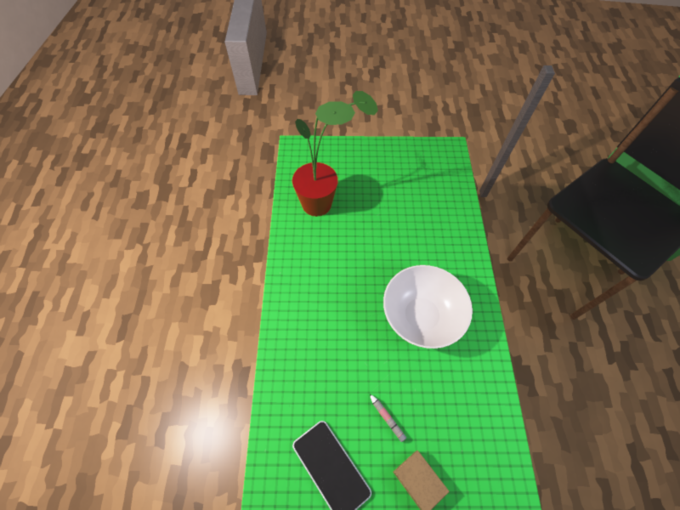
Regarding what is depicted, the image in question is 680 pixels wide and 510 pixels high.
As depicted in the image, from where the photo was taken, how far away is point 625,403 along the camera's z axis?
1.64 meters

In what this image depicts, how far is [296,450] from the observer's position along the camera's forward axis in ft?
2.45

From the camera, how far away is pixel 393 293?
87.6 centimetres

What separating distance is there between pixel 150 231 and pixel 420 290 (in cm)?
162.5

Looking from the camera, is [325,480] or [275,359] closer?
[325,480]

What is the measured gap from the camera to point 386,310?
83.2cm

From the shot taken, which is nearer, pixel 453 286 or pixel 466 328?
pixel 466 328

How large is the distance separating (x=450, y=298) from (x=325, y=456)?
0.42 meters

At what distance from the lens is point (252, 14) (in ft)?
7.79

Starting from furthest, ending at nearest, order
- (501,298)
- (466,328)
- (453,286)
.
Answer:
(501,298)
(453,286)
(466,328)

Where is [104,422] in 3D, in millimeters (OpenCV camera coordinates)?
(-954, 675, 1593)

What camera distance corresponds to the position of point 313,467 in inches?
28.84

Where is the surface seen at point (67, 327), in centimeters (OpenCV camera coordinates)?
(-123.1, 32.8, 177.9)

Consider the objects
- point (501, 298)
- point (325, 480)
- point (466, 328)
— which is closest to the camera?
point (325, 480)

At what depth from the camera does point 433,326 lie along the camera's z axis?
0.87 metres

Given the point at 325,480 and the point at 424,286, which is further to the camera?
the point at 424,286

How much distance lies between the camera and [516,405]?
0.80 metres

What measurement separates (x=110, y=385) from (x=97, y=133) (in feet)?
5.00

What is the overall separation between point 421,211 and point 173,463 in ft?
4.44

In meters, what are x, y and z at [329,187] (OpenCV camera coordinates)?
(-0.025, -0.160, 0.932)

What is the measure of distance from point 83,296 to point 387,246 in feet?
5.26

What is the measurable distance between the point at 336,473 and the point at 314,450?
5.5 cm

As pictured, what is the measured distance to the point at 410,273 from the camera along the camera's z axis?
2.898 feet
